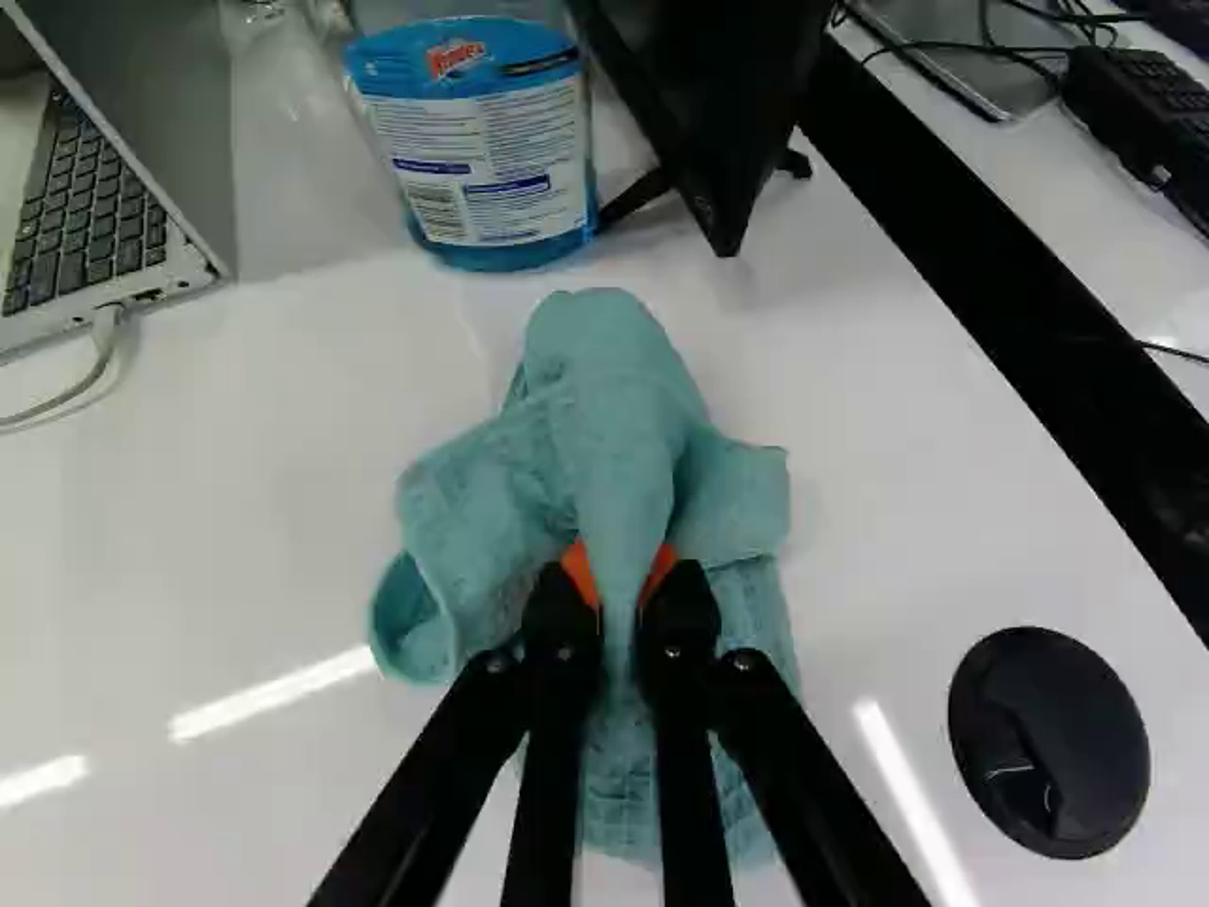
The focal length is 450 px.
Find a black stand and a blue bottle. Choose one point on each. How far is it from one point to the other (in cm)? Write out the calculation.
Black stand: at (705, 112), depth ≈ 19.6 cm
Blue bottle: at (480, 142), depth ≈ 20.1 cm
Gap across the image ≈ 10.0 cm
Depth gap = 20.1 − 19.6 = 0.5 cm
Straight-line distance = √(gap across the image² + depth gap²) = √(10.0² + 0.5²) = 10.0 cm
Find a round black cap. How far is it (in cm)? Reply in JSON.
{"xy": [1047, 741], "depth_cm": 18.2}
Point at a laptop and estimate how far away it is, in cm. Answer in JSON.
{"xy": [116, 180], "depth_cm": 28.0}
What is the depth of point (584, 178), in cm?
23.7
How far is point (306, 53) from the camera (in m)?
0.35
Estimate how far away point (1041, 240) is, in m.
0.28
